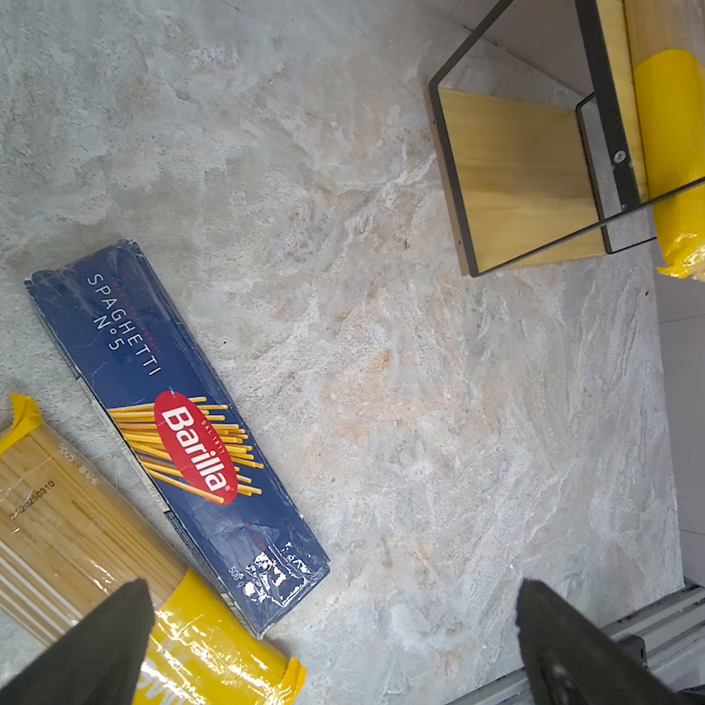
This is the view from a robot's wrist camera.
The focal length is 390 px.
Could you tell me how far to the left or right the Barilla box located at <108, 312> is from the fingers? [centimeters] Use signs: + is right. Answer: -14.9
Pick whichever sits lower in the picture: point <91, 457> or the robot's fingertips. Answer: the robot's fingertips
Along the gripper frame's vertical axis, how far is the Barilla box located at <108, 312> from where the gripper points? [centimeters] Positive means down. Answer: -0.3
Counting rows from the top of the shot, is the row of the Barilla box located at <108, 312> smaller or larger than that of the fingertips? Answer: smaller
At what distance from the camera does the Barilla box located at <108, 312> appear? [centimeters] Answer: 25.5
